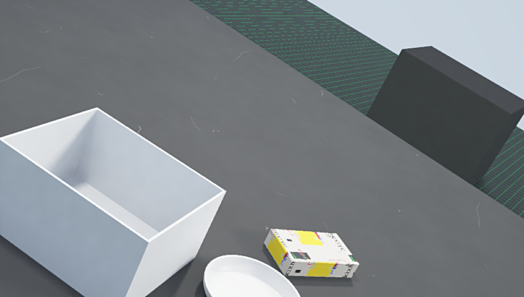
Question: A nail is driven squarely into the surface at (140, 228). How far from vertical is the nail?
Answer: 0°

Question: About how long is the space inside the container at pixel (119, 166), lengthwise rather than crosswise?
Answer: 114 millimetres

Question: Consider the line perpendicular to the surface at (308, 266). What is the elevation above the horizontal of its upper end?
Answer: 0°

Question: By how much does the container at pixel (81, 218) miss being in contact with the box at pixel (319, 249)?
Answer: 72 millimetres

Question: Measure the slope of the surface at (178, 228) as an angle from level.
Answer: 90°

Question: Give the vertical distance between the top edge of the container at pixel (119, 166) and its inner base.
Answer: 60 millimetres

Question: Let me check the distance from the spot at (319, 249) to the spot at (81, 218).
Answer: 218 millimetres

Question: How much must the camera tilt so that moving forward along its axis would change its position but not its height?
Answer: 24°

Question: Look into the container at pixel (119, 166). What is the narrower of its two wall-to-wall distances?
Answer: 97 millimetres

